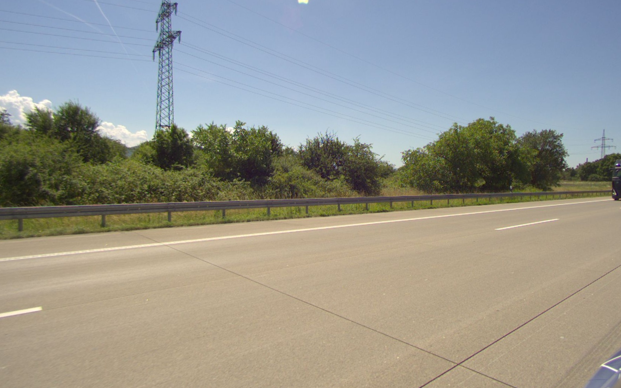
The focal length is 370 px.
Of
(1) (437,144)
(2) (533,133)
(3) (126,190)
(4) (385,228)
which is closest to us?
(4) (385,228)

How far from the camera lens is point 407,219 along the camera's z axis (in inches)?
570

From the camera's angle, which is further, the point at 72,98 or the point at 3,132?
the point at 3,132

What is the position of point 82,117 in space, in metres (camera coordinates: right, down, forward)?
(-18.54, -6.00, 30.21)

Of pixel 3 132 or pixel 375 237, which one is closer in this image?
pixel 375 237

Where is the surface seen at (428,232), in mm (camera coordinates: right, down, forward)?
(3423, 1076, 10749)

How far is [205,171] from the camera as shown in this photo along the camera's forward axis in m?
24.9

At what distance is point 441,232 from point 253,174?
17.8 meters

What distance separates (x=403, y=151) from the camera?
143ft

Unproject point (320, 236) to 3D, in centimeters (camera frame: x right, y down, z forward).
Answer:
(27, 110, 994)

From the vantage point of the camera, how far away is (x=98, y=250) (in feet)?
26.0

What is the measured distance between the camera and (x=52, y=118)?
29163 millimetres

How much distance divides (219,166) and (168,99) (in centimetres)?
4654

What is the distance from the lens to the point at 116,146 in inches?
1345

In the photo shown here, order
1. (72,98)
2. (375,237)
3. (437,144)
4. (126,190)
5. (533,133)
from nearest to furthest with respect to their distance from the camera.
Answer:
(375,237), (126,190), (72,98), (437,144), (533,133)

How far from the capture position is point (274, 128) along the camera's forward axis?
28.9 metres

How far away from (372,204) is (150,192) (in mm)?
12671

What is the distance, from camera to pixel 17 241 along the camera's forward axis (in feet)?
29.6

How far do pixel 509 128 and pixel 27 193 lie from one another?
49617 mm

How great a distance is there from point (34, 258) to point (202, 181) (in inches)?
632

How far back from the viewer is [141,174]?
66.4 ft

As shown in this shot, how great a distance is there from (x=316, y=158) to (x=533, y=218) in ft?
69.7
